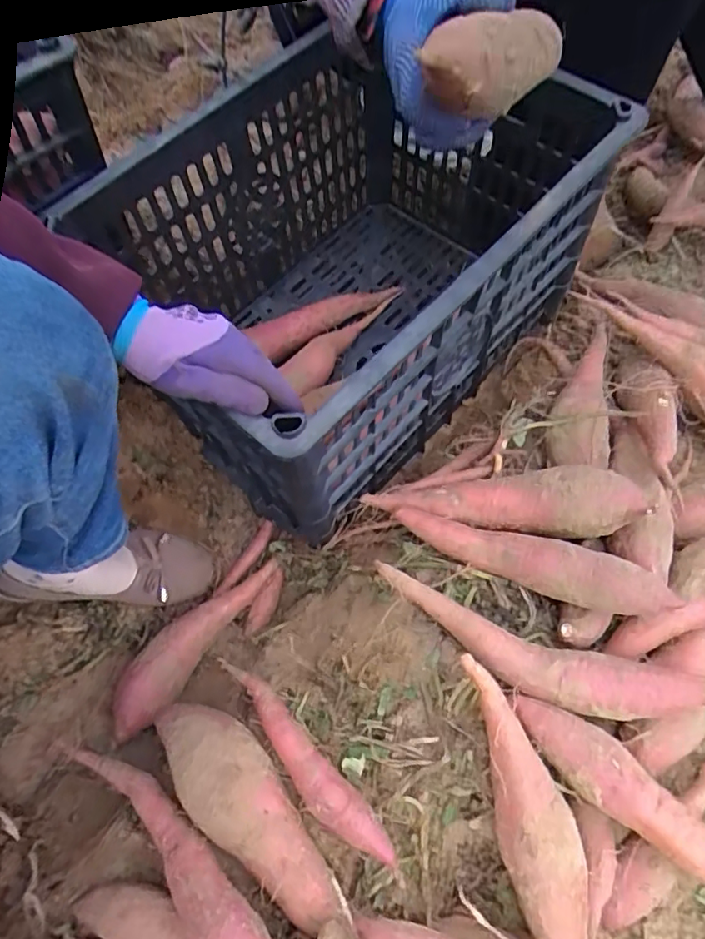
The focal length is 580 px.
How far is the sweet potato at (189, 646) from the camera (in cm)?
60.8
